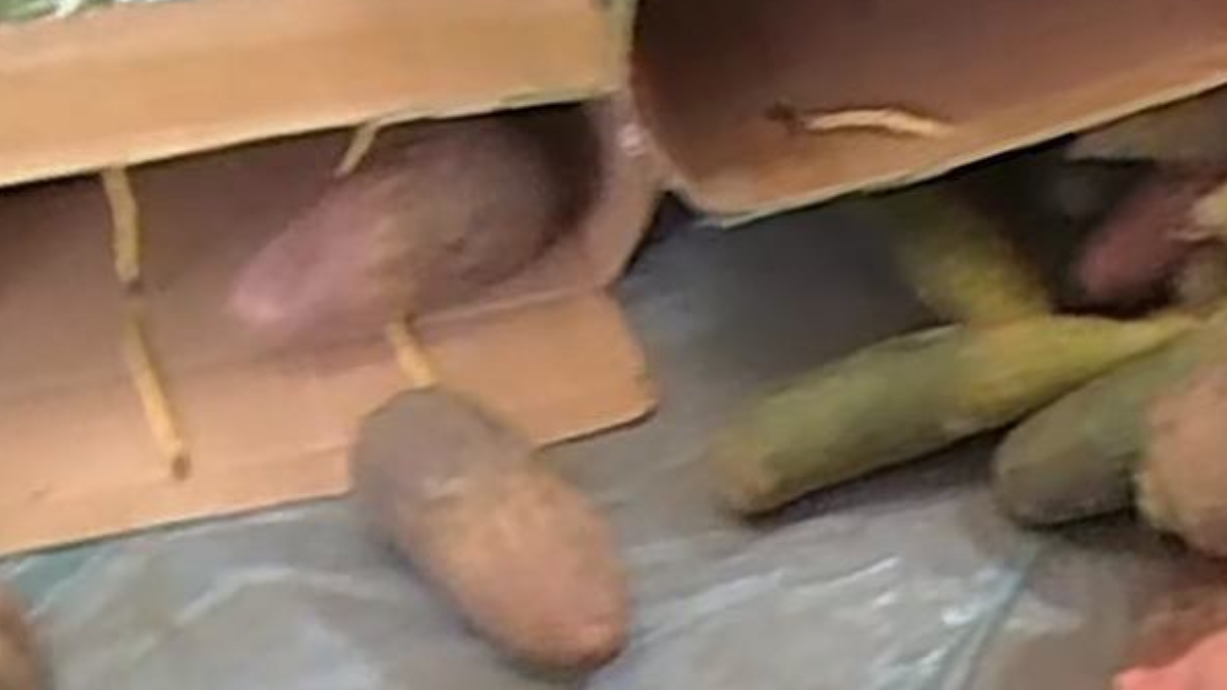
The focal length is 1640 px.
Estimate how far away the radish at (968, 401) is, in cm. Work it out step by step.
Edges: (718, 496), (1226, 316)
Physical span ≈ 24.6 cm
Apparent span = √((1226 - 718)² + (496 - 316)²) = 539 px
Distance from the camera = focal length · physical span / apparent span = 1640 · 24.6 / 539 = 74.8 cm
